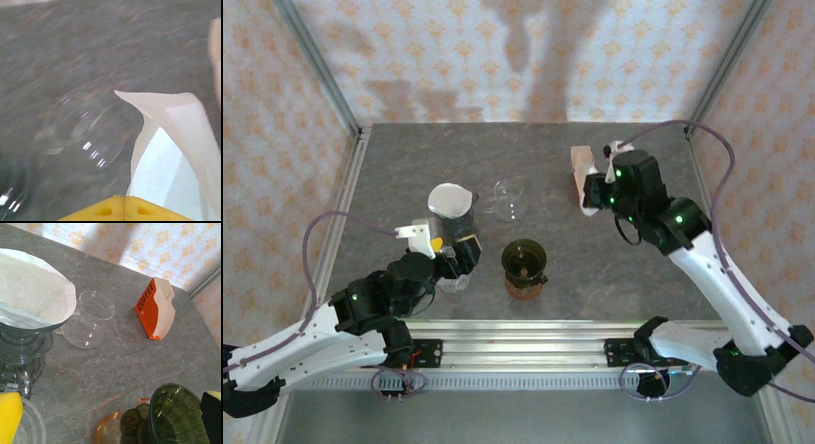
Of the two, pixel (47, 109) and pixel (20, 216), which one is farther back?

pixel (47, 109)

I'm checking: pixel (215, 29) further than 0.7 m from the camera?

no

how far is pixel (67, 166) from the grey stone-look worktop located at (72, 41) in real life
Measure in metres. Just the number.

0.278

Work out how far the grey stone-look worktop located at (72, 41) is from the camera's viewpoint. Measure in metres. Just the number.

0.615

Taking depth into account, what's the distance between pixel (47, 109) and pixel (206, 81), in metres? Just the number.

0.298

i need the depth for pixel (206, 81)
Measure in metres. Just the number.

0.457

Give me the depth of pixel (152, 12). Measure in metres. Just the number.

0.569

